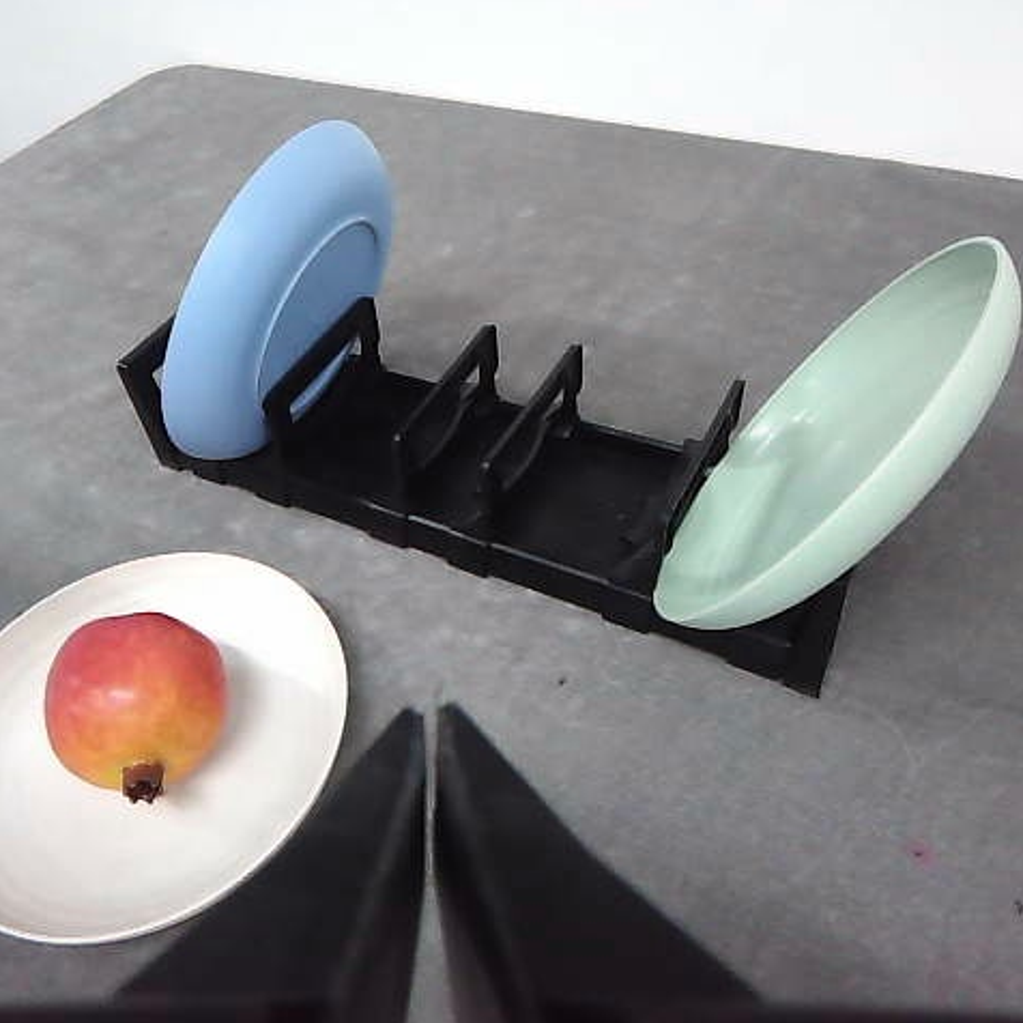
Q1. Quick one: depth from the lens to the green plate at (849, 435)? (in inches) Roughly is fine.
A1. Approximately 18 in.

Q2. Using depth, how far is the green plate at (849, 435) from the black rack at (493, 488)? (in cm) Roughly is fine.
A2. Approximately 17 cm.

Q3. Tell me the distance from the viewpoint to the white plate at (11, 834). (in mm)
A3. Approximately 434 mm.

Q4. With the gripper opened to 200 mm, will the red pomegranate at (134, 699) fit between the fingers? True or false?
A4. True.

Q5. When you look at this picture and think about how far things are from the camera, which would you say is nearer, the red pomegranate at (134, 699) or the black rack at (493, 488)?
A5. The red pomegranate.

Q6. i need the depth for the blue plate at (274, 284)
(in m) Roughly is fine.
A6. Approximately 0.47 m.

